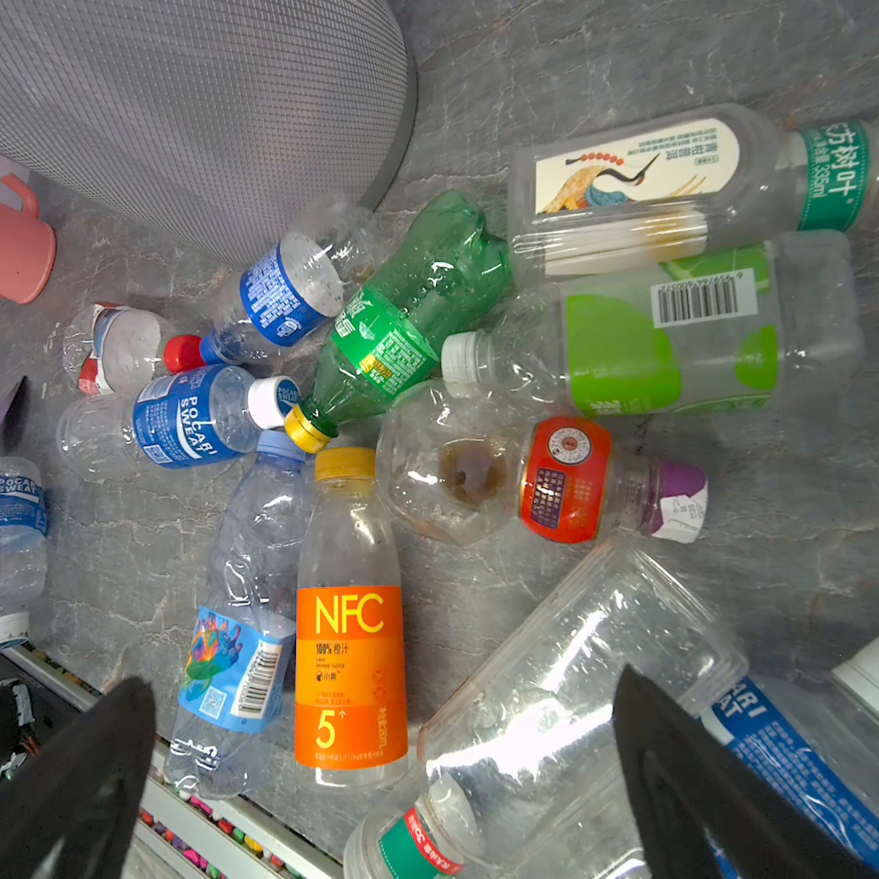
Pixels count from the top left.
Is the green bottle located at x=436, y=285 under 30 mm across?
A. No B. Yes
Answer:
A
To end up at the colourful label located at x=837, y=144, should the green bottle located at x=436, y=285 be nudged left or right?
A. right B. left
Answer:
A
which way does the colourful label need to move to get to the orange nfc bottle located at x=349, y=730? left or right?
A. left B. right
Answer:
A
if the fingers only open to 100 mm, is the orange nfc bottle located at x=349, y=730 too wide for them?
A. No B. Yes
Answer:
A
